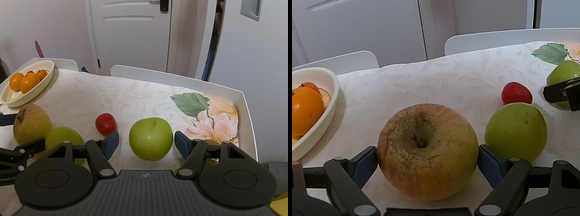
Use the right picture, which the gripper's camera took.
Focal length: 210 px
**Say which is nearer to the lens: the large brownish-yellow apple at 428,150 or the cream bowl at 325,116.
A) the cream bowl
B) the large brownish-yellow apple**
B

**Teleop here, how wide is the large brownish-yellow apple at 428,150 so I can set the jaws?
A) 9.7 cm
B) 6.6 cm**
B

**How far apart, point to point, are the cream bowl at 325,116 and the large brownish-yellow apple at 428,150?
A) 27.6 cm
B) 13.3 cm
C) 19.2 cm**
B

